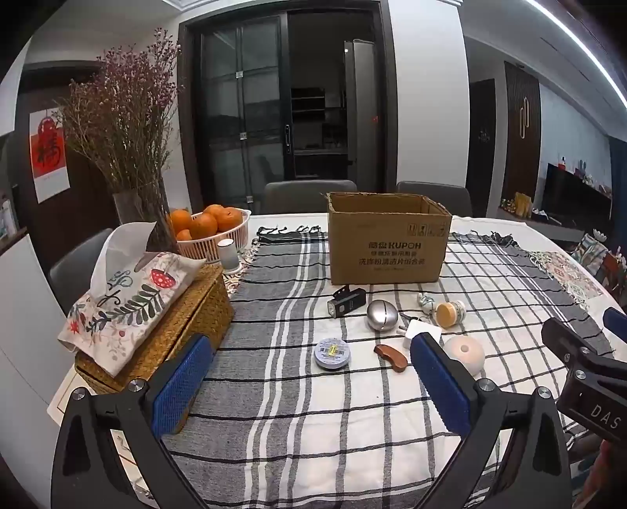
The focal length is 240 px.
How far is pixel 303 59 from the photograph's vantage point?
213.9 centimetres

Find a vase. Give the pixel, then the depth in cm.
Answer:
(129, 207), 35.4 cm

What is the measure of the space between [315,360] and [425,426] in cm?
17.8

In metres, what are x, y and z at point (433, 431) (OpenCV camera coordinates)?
(0.145, 0.196, 0.209)

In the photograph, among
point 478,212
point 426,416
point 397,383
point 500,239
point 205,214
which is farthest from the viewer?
point 478,212

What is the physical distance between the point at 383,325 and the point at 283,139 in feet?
5.274

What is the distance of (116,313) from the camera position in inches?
7.97

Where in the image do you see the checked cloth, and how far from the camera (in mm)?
(281, 410), 256 mm

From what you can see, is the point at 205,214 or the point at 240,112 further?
the point at 240,112

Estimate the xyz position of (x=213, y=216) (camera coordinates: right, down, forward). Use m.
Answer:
(-0.243, -0.123, 0.557)

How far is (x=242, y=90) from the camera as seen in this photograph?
1365 mm

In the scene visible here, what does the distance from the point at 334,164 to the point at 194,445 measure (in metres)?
2.956

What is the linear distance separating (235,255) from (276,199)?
43.3 cm

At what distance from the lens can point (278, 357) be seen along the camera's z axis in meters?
0.332

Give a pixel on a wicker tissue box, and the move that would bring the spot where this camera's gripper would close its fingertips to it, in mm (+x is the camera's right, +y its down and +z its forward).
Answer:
(165, 325), offset (-183, 39, 127)

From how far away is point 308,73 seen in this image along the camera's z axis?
2.251 m

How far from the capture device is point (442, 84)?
45.24 inches

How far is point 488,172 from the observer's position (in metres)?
2.435

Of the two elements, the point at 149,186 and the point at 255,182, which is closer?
the point at 149,186

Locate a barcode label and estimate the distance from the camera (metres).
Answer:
(332, 352), 0.314 metres

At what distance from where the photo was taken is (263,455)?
0.201 metres
